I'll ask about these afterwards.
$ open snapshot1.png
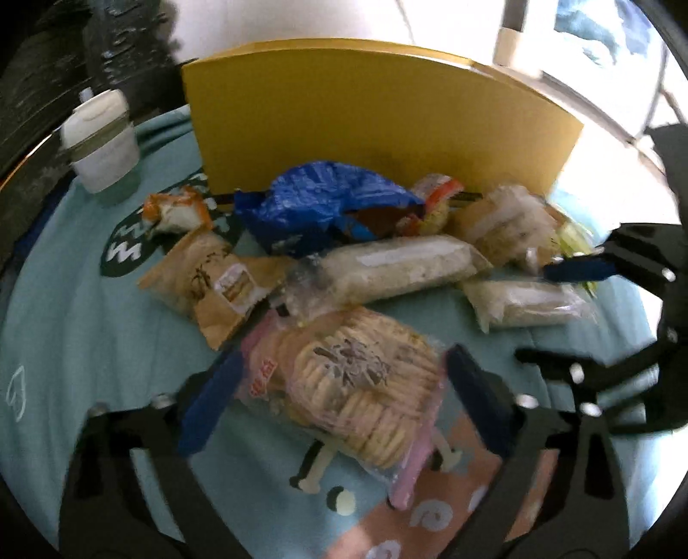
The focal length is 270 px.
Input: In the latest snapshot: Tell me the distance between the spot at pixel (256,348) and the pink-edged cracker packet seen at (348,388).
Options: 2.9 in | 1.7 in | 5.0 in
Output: 1.7 in
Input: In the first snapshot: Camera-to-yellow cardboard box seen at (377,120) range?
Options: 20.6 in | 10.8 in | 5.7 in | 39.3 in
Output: 5.7 in
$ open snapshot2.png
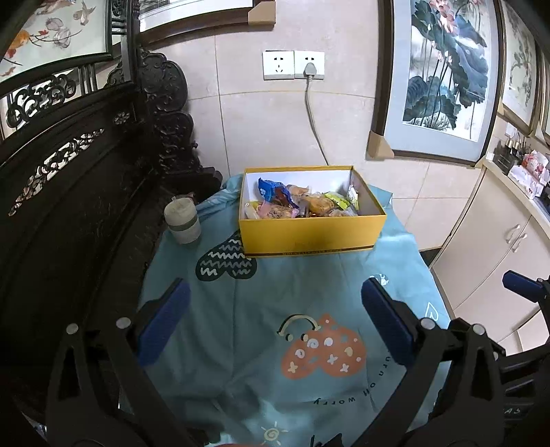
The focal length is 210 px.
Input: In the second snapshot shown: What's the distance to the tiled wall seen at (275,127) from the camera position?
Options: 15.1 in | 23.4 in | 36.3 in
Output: 23.4 in
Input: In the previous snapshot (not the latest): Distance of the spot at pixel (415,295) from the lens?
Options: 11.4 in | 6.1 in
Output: 6.1 in
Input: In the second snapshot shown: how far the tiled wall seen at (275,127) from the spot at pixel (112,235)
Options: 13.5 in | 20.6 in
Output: 20.6 in
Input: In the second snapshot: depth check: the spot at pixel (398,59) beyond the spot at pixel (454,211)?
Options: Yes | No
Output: No
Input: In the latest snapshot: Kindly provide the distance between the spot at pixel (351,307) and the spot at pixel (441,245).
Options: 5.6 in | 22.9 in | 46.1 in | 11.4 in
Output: 46.1 in
